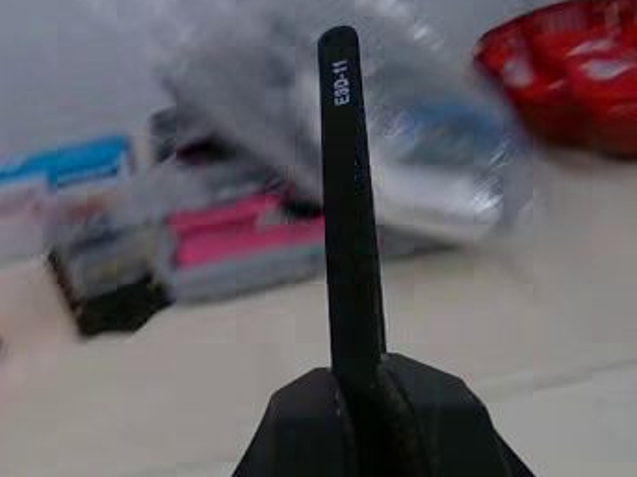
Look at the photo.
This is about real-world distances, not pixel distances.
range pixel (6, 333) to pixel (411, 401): 0.395 metres
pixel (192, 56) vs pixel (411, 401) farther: pixel (192, 56)
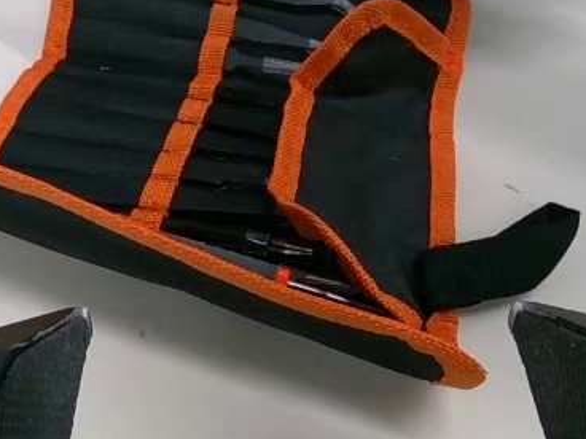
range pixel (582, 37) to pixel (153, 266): 0.245 metres
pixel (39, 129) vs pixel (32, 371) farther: pixel (39, 129)
